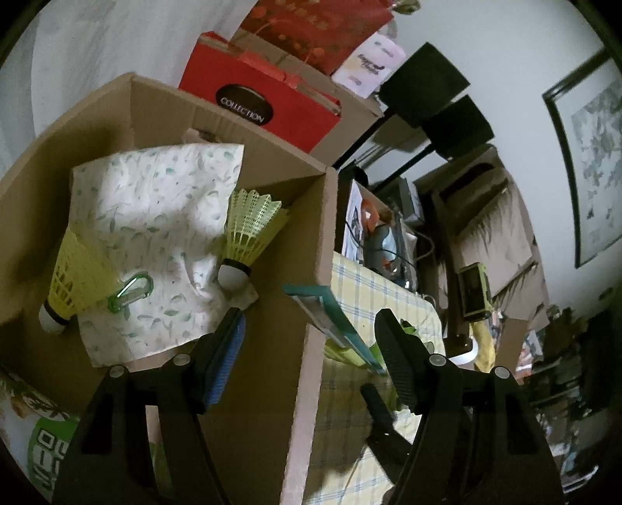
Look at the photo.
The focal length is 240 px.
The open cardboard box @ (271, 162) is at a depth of 8.1 inches.
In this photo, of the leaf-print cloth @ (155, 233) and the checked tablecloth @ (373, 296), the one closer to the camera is the leaf-print cloth.
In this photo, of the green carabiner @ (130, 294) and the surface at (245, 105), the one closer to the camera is the green carabiner @ (130, 294).
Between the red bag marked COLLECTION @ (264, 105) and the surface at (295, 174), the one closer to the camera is the surface at (295, 174).
